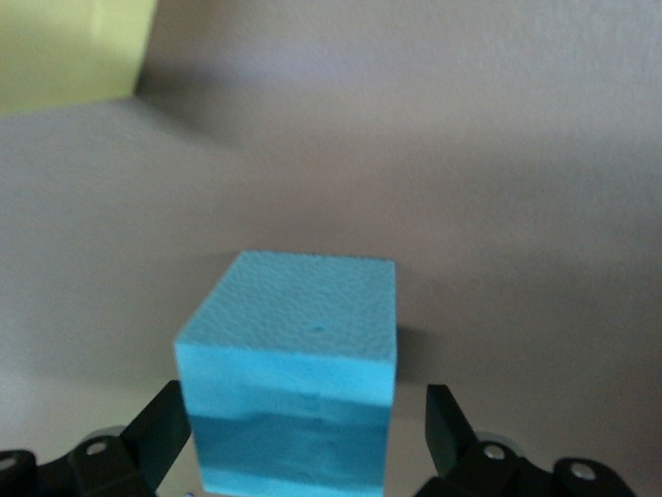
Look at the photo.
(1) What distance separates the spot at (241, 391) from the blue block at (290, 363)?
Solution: I get 1.7 centimetres.
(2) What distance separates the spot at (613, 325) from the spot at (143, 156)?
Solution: I get 18.8 centimetres.
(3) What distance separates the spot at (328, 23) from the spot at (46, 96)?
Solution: I get 7.9 centimetres.
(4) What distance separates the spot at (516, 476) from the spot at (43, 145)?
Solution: I get 18.7 centimetres.
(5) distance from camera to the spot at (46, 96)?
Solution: Estimated at 9.8 centimetres.
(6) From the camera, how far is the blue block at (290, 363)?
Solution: It's roughly 10.0 centimetres from the lens.
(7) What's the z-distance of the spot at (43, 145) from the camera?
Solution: Maybe 14.8 centimetres.
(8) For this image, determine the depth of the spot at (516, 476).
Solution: The depth is 9.7 centimetres.
